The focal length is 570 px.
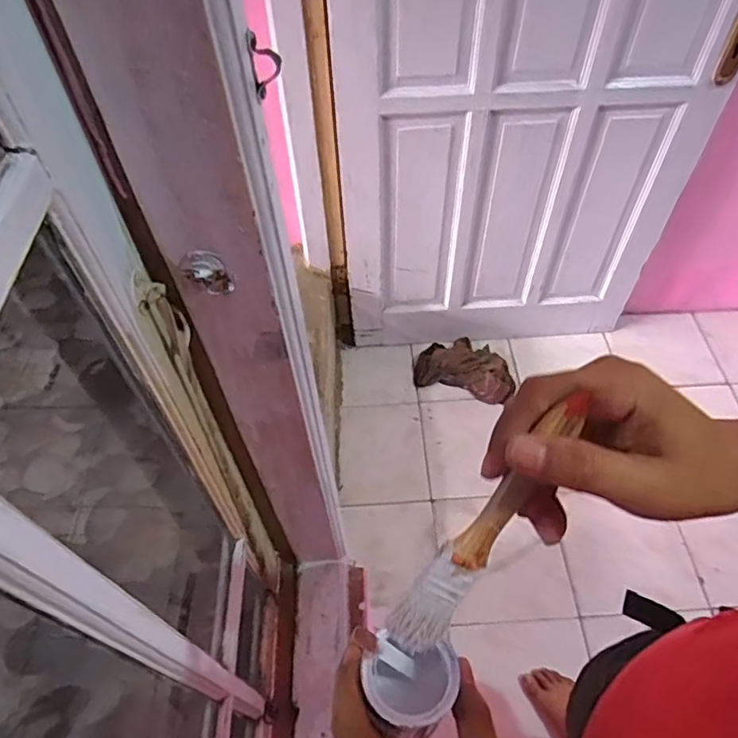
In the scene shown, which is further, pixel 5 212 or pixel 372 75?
pixel 372 75

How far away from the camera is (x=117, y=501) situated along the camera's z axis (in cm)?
115.8

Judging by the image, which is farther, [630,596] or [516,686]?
[516,686]

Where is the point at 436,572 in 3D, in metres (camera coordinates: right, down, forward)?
(0.033, 0.101, 0.283)

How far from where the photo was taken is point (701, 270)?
174.4cm

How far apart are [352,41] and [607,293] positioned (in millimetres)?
1042

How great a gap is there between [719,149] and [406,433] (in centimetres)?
106.6

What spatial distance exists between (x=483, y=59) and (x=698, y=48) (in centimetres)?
44.0

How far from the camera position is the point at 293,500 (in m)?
0.691

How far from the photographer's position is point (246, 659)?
0.743 meters

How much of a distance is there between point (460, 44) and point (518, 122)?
21.6 cm

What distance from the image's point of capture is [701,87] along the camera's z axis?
3.928 ft

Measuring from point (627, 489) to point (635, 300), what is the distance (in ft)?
5.680

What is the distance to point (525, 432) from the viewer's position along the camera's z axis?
0.844 feet

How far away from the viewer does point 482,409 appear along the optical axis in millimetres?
1634

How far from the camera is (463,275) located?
159.7cm

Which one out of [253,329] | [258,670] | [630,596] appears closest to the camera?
[253,329]

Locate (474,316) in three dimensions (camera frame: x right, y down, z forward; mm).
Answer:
(318, -160, 1714)

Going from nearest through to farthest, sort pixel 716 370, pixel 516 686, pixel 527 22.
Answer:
pixel 527 22, pixel 516 686, pixel 716 370

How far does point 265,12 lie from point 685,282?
1450 millimetres

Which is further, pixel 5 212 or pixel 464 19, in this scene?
pixel 464 19

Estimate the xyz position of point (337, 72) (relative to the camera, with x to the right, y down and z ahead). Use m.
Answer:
(-0.062, -0.586, 1.124)

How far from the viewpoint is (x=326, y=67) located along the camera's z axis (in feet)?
3.664
